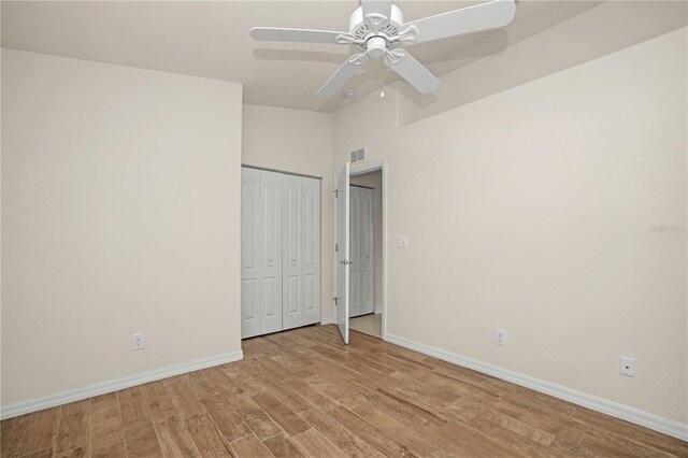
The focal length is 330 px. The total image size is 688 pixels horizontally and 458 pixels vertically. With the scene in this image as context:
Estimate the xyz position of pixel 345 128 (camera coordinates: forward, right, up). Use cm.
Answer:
(444, 2, 137)

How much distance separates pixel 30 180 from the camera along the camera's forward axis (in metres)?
2.46

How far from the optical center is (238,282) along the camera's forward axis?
3.36m

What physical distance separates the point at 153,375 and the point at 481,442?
2.65 m

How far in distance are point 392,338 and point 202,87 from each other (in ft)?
10.9

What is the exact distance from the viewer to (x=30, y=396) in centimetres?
240

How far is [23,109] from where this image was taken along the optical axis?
2449 mm

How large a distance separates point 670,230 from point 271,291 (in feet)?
12.3

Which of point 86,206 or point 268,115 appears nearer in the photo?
point 86,206

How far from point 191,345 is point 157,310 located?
47 cm

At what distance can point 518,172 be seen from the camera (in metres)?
2.75

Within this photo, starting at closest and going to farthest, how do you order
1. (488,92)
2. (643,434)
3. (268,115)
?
(643,434) → (488,92) → (268,115)

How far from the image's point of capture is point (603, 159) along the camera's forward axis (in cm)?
231

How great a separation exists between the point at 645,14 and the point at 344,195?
9.35 ft

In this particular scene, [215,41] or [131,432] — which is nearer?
[131,432]

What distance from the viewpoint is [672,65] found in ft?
6.71

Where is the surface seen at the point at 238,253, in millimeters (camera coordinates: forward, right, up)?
(3359, -1091, -249)

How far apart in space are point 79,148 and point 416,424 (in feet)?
10.8

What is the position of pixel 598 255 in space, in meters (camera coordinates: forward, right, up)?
(2.32, 1.81, -0.19)

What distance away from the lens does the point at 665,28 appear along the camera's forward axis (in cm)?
222

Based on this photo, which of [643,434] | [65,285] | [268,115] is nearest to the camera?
[643,434]

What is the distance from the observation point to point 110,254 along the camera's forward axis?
2.72 m
